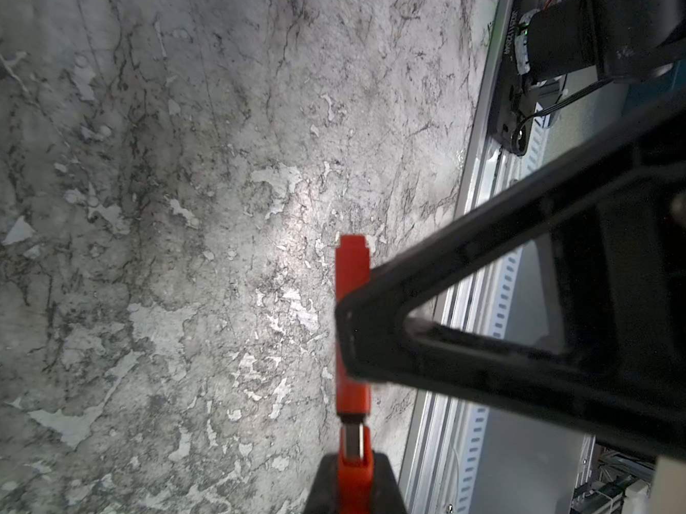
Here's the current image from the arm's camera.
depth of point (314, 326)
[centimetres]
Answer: Roughly 25 centimetres.
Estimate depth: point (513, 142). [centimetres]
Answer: Close to 38 centimetres.
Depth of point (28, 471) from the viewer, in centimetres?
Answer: Roughly 16 centimetres.
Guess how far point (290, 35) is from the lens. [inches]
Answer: 9 inches, roughly.
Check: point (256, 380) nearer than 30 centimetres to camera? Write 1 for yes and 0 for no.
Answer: 1
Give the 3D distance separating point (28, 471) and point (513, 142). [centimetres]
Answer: Close to 45 centimetres.
